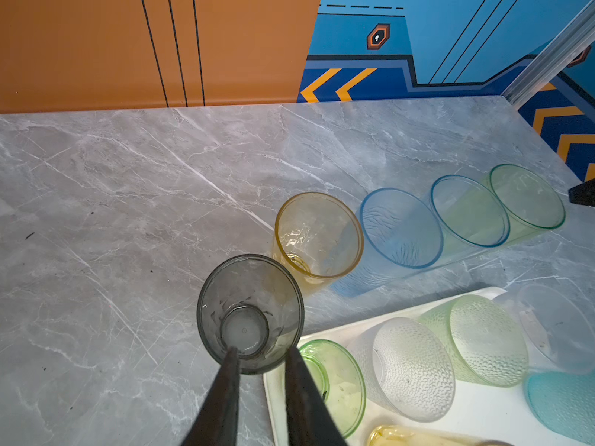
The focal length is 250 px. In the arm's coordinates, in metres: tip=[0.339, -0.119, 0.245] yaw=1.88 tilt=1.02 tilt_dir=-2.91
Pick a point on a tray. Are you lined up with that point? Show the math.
Tray: pixel (489, 412)
Going straight down, the gripper lands at: (237, 376)
Gap right in the image ≈ 0.303 m
Gap up in the image ≈ -0.039 m
Image right, in the arm's axes = (cos(yaw), sin(yaw)) = (cos(1.88), sin(1.88)) = (-0.304, 0.953)
Image up, in the arm's axes = (-sin(yaw), cos(yaw)) = (-0.953, -0.304)
Move = gap right * image right + gap up * image up = 0.303 * (-0.304, 0.953) + (-0.039) * (-0.953, -0.304) = (-0.055, 0.301) m
Target = tip + move = (0.339, -0.119) + (-0.055, 0.301) = (0.284, 0.182) m
Length of the move = sqrt((-0.055)^2 + 0.301^2) = 0.306 m
Lined up (within 0.02 m)? 0.306 >= 0.02, so no
